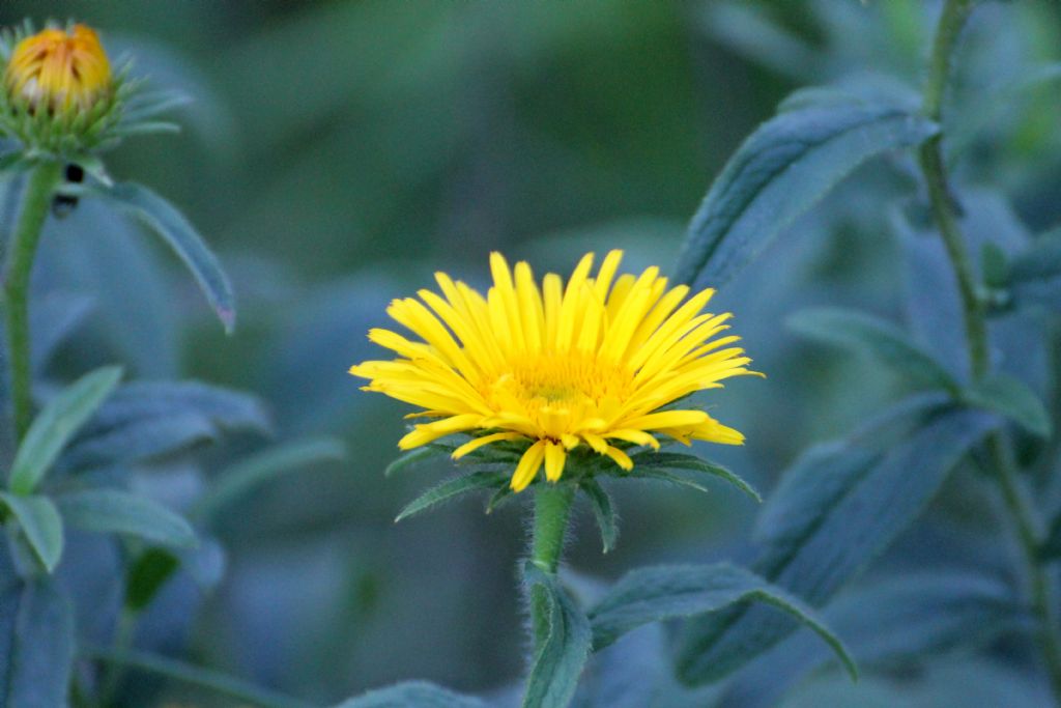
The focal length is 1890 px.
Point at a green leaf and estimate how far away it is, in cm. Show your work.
Location: (831, 528)
Edge pixels: (681, 674), (971, 409)
Size in pixels = sqrt((971 - 681)**2 + (674 - 409)**2) = 393 px
Physical size ~ 3.7 cm
Distance = focal length * physical size / size in pixels = 1890 * 3.7 / 393 = 17.8 cm
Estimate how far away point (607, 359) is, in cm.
15.3
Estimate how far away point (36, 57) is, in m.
0.16
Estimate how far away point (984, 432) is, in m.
0.18
